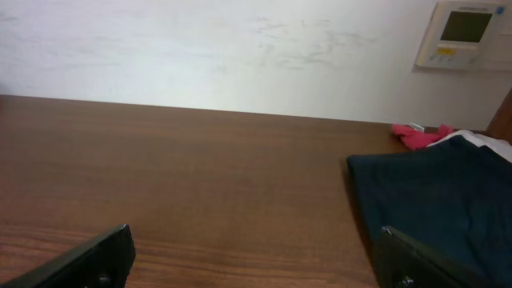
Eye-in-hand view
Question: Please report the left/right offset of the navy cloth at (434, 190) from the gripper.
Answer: 25.1 cm to the right

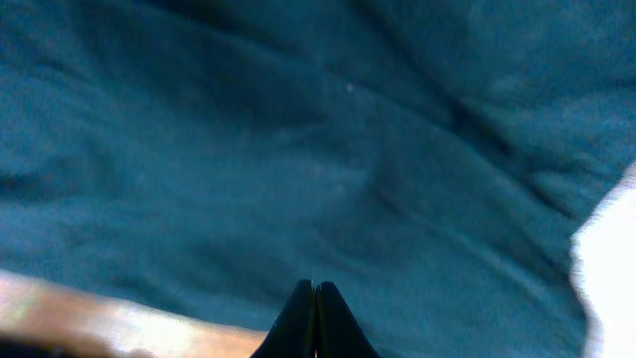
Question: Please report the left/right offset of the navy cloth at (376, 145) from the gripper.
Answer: 2.8 cm to the right

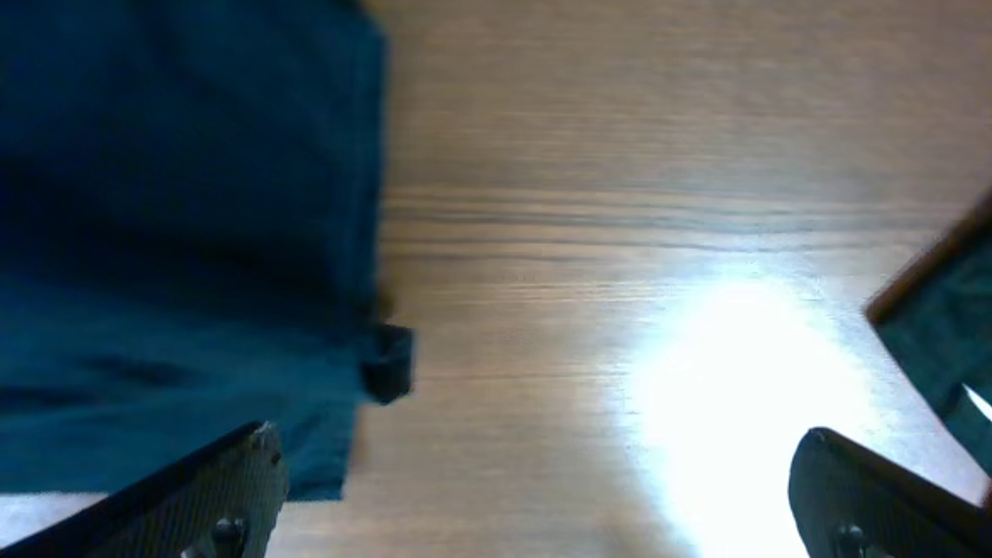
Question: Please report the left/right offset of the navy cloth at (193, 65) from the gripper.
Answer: 15.1 cm to the left

